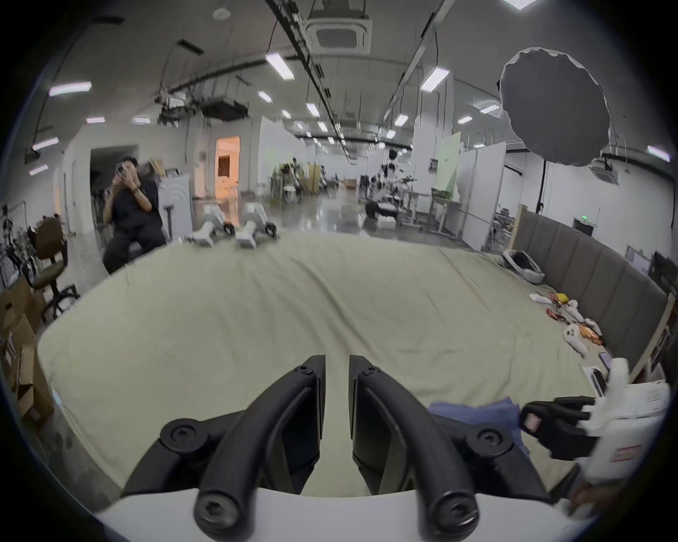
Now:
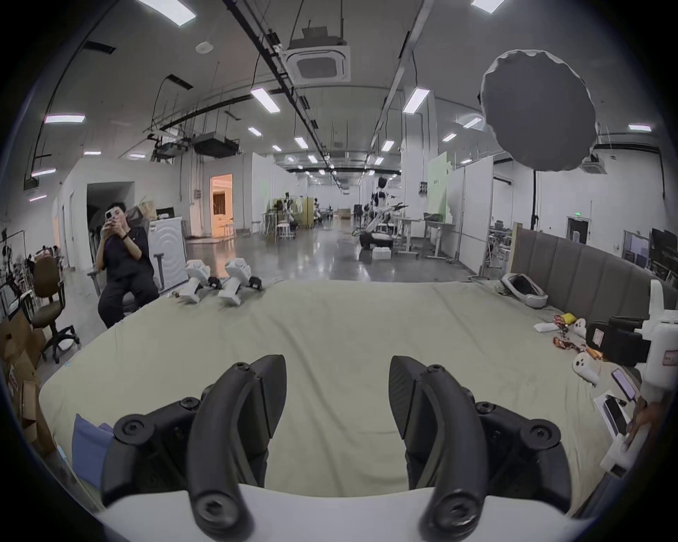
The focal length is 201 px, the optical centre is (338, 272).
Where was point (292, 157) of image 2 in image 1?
[302, 123]
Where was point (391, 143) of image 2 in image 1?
[405, 118]
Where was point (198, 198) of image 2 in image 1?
[203, 160]
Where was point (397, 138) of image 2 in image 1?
[411, 114]
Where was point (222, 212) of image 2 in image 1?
[227, 175]
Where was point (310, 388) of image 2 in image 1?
[332, 312]
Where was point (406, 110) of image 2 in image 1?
[423, 88]
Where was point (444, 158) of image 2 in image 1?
[457, 138]
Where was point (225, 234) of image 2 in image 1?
[229, 196]
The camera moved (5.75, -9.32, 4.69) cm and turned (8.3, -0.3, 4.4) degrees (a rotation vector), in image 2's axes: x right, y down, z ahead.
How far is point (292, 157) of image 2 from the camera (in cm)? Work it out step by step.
Match in image 1: (302, 123)
Lens distortion: too large to triangulate
Estimated depth ≈ 681.7 cm
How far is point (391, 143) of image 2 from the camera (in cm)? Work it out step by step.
Match in image 1: (405, 118)
Lens distortion: too large to triangulate
Estimated depth ≈ 594.3 cm
